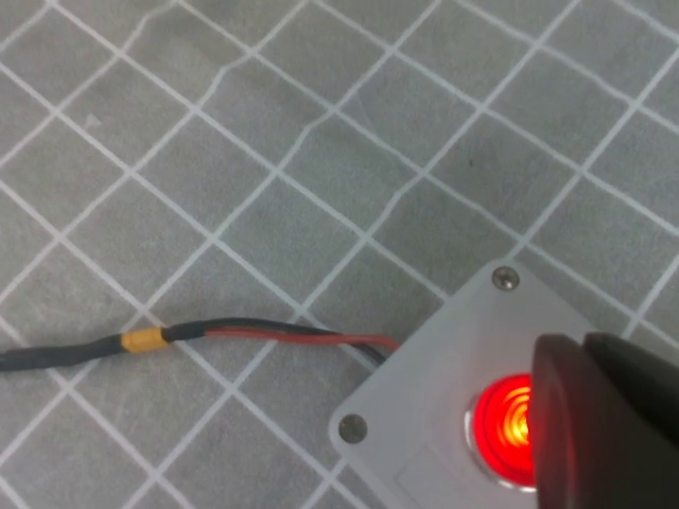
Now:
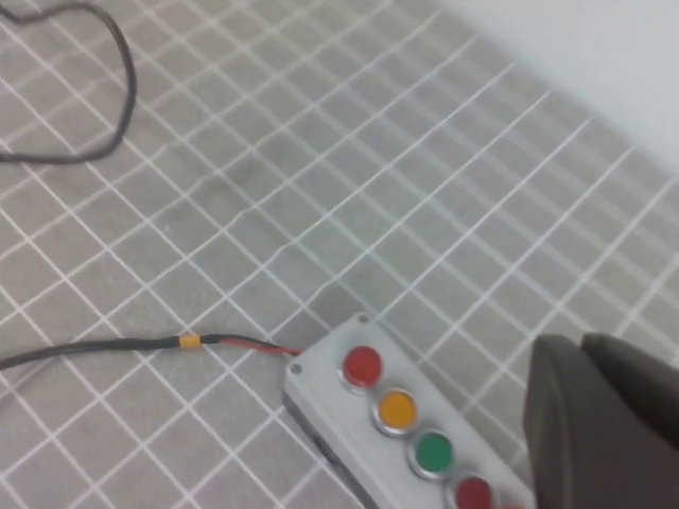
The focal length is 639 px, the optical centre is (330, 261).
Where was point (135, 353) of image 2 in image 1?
[49, 374]
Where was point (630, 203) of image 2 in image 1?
out of view
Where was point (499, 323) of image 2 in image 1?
out of view
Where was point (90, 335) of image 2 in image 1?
out of view
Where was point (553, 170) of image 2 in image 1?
out of view
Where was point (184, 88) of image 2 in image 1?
out of view
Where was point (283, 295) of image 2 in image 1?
[323, 221]
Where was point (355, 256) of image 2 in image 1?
[459, 121]
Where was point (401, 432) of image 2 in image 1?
out of view
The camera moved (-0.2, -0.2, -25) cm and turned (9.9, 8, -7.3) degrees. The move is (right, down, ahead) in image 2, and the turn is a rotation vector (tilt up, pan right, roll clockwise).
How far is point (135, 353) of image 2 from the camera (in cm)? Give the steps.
Match in image 1: (49, 374)
Lens distortion: small
Corrected for the turn = (49, 374) rotated by (-9.9, -8, 7.3) degrees = (-103, 458)
Parallax in x = -103 - 135 = -238 px
Pixels from centre = -103 - 330 = -433 px
Depth = (focal length * move right - pixels from centre * move ahead) / parallax = (639 * (-0.2) - (-433) * (-25)) / (-238) = (-127.8 - 10825) / (-238) = -10952.8 / (-238) = 46.0 cm
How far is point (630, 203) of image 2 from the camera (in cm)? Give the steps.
Match in image 1: out of view, so can't triangulate
Depth ~ 57.3 cm
